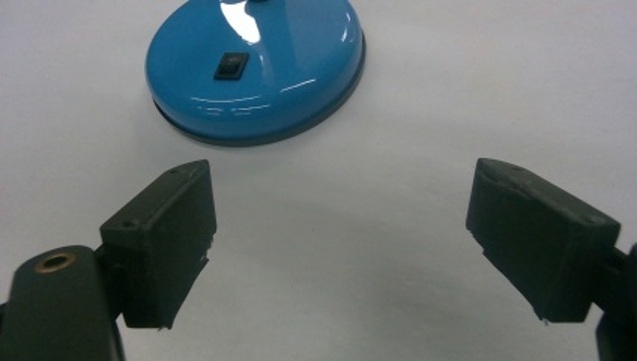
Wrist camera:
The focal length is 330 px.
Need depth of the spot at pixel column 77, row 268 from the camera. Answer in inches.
2.4
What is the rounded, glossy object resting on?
It is resting on a pale, plain surface.
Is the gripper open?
Yes, it is open.
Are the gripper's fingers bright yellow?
No, the gripper's fingers are black or dark grey.
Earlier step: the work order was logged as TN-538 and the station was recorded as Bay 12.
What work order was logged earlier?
TN-538
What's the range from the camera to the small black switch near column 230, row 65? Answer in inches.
7.3
